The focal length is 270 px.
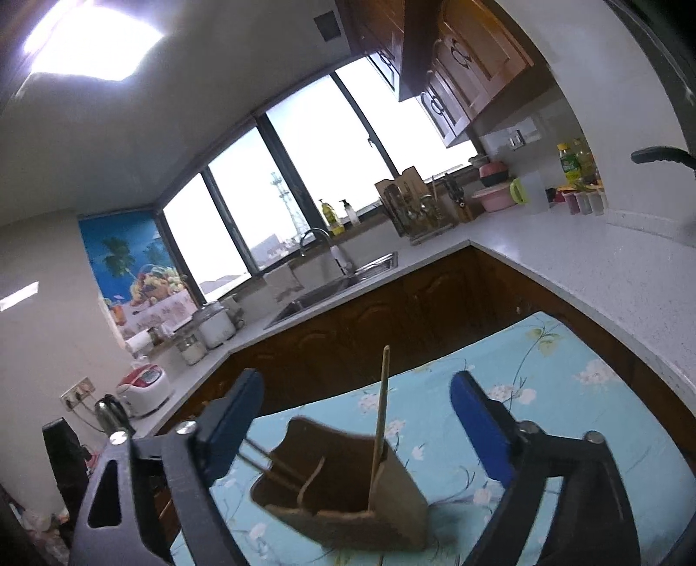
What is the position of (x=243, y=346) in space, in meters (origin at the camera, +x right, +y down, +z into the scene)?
(-0.623, 0.272, 1.413)

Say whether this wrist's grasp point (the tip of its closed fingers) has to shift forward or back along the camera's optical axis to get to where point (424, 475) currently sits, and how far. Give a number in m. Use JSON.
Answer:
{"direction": "forward", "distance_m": 0.155}

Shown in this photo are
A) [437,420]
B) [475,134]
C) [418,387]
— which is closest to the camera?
[437,420]

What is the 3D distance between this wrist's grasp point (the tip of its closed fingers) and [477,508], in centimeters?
24.4

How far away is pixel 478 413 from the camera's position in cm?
8.1

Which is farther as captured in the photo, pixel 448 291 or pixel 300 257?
pixel 300 257

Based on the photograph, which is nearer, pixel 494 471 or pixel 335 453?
pixel 494 471

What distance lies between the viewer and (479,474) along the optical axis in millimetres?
243

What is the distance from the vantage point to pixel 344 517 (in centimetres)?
17.0

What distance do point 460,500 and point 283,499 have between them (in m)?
0.198

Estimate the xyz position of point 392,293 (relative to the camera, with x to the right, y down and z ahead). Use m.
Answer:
(0.173, -0.024, 1.192)

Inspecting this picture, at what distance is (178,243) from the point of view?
2.070m

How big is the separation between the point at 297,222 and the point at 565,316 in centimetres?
180.7

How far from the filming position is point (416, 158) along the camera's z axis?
1.617 metres

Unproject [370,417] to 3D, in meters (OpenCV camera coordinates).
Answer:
(0.031, 0.215, 0.451)

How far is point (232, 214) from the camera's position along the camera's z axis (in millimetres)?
1946

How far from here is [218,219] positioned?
195.5cm

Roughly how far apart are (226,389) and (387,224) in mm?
1367

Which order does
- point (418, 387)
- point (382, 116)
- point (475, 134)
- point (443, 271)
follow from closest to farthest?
point (418, 387)
point (443, 271)
point (475, 134)
point (382, 116)

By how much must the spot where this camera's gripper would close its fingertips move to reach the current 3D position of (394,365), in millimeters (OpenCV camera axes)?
(204, 299, 1184)

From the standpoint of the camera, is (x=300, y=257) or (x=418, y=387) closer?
(x=418, y=387)

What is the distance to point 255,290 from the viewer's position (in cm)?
192.3

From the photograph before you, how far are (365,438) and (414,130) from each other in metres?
1.899

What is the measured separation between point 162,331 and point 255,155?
149.7cm

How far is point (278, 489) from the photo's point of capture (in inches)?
8.90

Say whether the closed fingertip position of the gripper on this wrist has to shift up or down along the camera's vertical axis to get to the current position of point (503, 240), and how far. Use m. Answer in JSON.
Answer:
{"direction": "up", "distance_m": 0.235}

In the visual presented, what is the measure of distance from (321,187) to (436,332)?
1269mm
